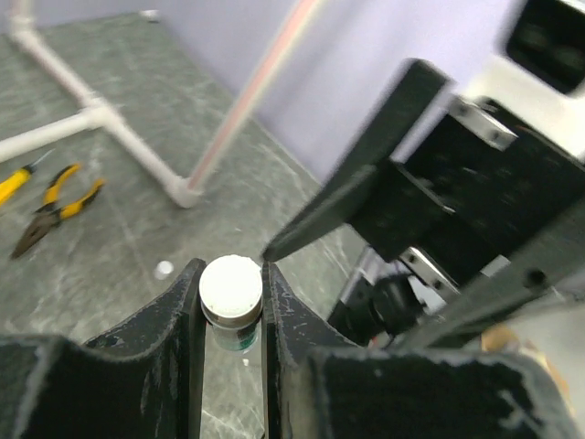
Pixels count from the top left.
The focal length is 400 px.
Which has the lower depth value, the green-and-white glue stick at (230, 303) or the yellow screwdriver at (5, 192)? green-and-white glue stick
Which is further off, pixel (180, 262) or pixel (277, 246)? pixel (180, 262)
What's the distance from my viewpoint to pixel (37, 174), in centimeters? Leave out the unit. 50.4
